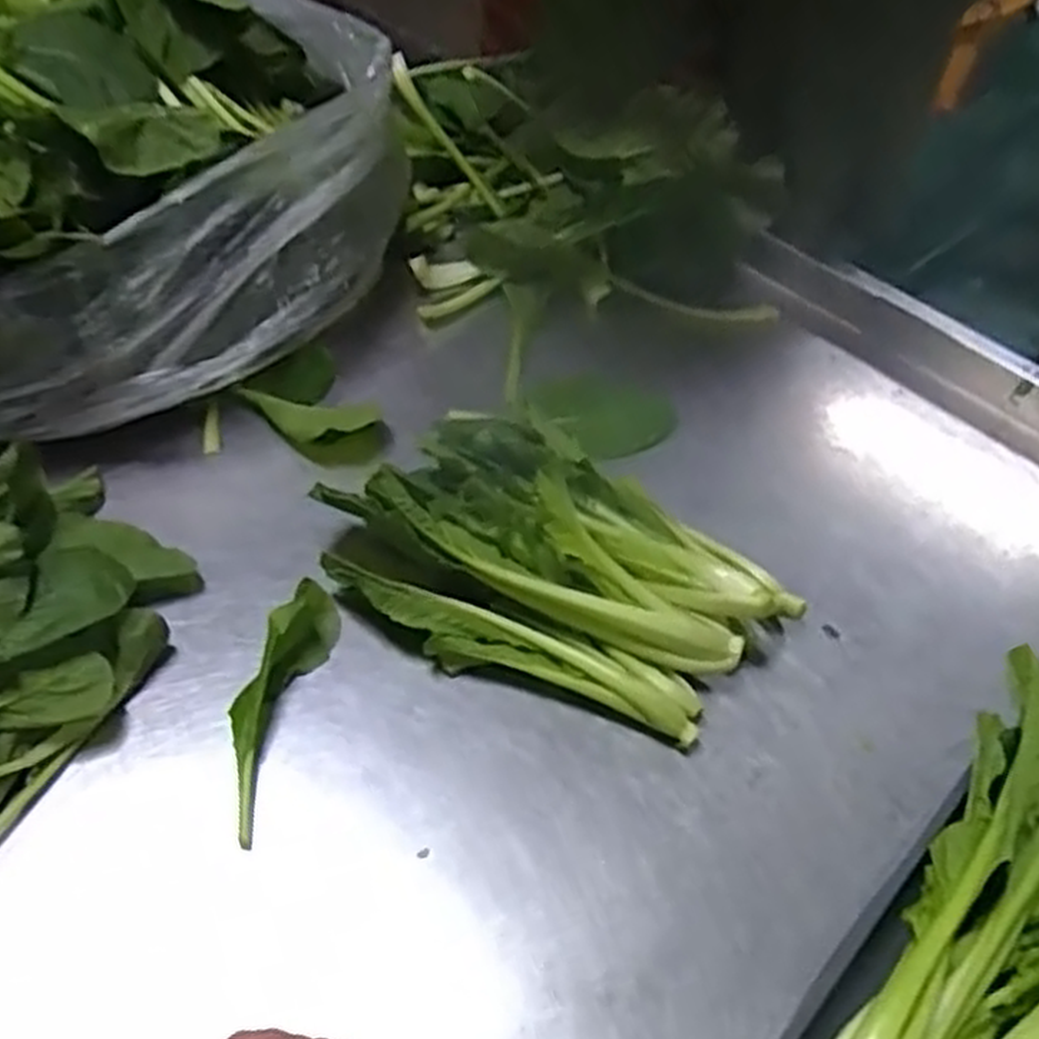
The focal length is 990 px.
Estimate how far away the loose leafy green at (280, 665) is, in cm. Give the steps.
Edge pixels: (335, 600), (237, 842)
Real size ≈ 16.8 cm
Size in the image = √((335 − 237)² + (842 − 600)²) = 261 px
Depth = focal length × real size / size in the image = 990 × 16.8 / 261 = 63.7 cm
